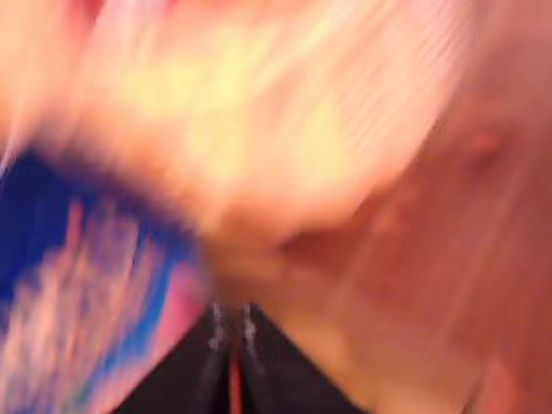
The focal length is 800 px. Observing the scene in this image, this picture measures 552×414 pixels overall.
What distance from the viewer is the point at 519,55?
39.8 centimetres

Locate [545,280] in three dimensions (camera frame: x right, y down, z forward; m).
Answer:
(0.106, 0.028, 0.330)

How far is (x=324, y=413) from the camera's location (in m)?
0.096

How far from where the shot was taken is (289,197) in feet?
0.991

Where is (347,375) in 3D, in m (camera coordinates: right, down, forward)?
(0.027, 0.063, 0.310)

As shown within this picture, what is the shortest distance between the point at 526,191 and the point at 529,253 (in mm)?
31

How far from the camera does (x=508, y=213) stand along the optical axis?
34.8 cm

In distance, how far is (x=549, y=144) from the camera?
0.369 meters

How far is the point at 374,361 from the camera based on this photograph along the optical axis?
1.026 ft

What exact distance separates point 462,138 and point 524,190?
3.6 centimetres

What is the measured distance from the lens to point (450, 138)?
1.218ft

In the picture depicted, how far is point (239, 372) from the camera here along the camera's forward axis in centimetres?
11.9

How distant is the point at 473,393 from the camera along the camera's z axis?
304 mm

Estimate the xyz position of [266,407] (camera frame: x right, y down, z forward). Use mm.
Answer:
(-1, 24, 100)
